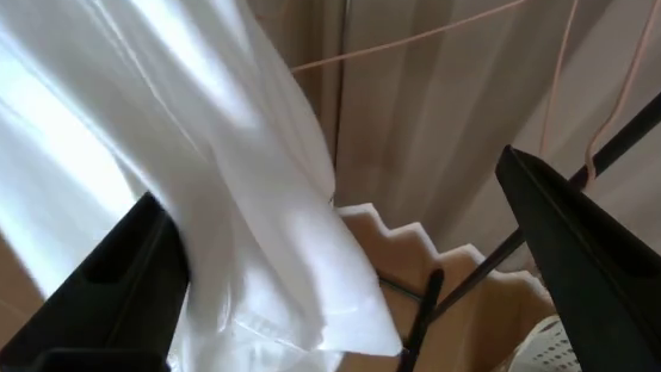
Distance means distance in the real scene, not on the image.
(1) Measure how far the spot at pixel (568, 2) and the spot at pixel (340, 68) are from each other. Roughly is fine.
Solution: 17 inches
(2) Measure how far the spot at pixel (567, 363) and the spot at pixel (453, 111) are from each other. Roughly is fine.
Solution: 31 inches
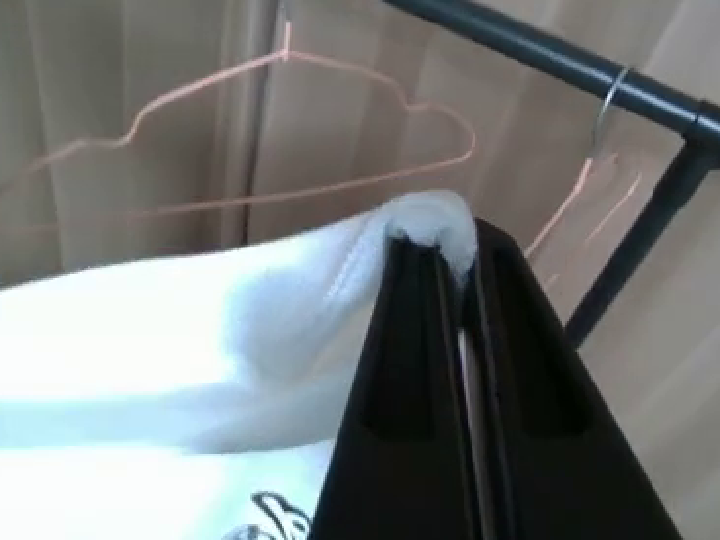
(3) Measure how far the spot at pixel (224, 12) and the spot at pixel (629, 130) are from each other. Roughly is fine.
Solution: 19 inches
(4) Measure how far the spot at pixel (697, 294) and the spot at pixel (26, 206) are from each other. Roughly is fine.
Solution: 43 inches
